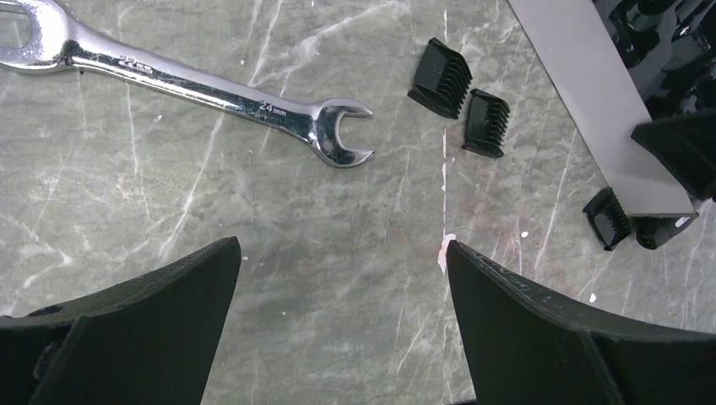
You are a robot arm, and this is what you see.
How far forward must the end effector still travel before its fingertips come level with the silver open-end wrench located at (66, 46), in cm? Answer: Roughly 10.6 centimetres.
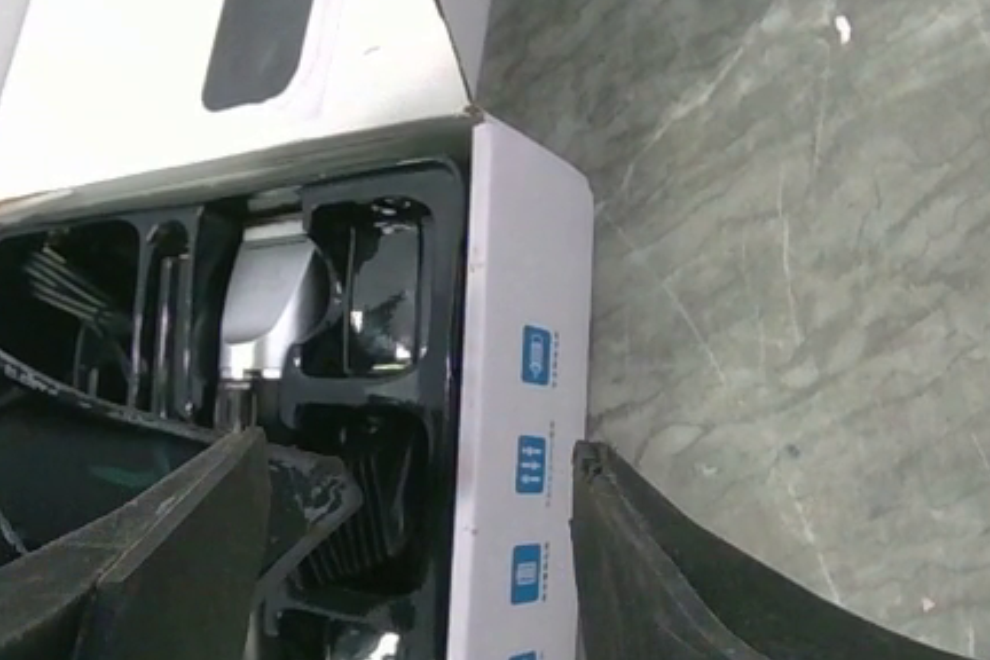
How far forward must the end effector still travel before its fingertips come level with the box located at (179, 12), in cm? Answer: Roughly 24.2 centimetres.
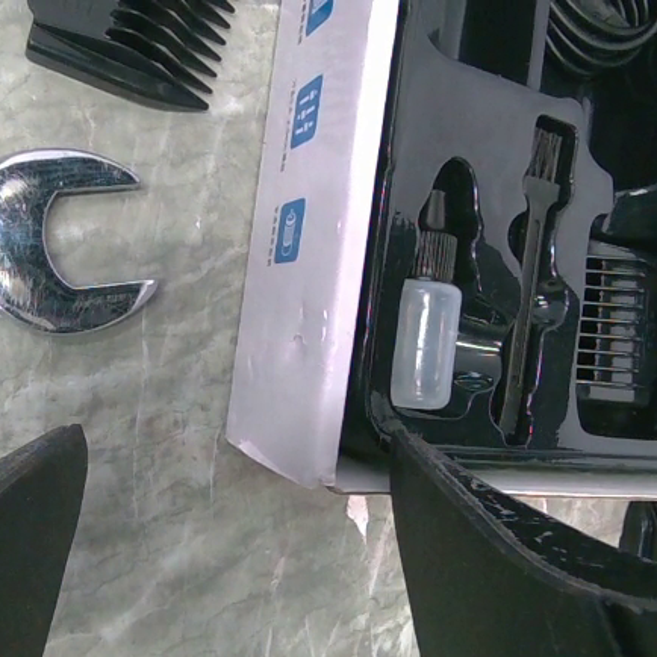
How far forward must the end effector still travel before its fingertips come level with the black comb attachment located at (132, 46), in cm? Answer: Roughly 8.7 centimetres.
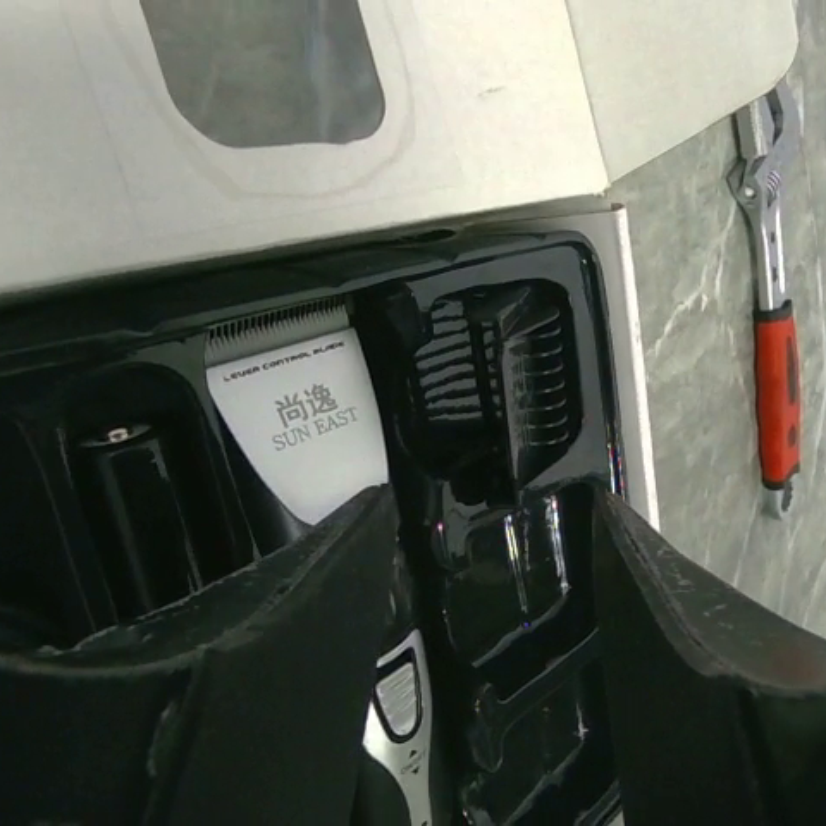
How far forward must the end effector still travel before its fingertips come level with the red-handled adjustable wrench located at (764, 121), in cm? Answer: Roughly 27.3 centimetres.
